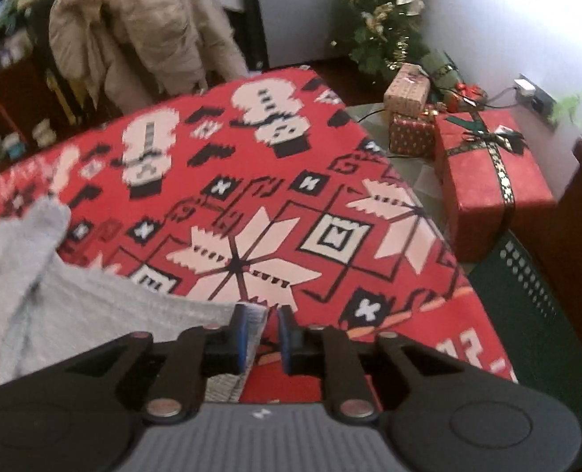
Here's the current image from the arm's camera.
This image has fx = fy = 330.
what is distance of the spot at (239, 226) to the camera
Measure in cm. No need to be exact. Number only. 22
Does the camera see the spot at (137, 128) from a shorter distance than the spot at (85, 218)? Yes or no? no
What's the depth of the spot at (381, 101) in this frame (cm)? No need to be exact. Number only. 116
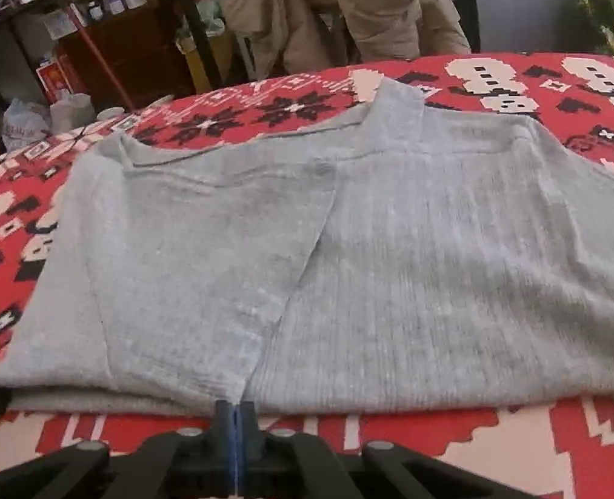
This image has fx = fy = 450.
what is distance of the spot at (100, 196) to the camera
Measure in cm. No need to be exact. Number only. 29
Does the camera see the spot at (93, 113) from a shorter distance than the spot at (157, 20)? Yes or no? no
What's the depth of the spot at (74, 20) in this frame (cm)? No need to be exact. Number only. 146
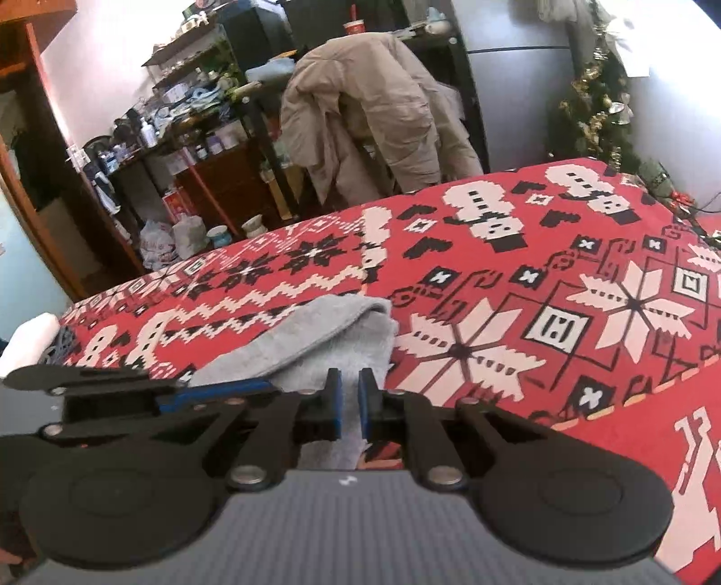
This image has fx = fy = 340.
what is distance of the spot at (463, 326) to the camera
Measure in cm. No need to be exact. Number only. 21
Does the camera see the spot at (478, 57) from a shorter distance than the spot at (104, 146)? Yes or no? yes
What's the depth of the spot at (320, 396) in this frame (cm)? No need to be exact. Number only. 10
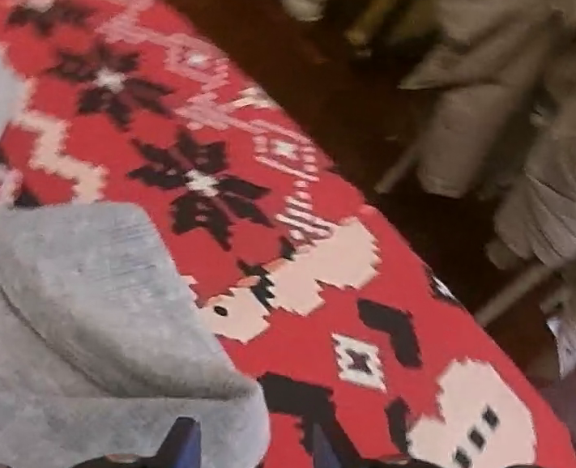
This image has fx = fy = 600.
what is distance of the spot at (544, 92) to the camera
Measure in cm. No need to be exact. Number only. 92
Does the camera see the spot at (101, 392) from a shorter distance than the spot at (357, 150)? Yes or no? yes
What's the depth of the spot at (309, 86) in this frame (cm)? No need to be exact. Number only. 143
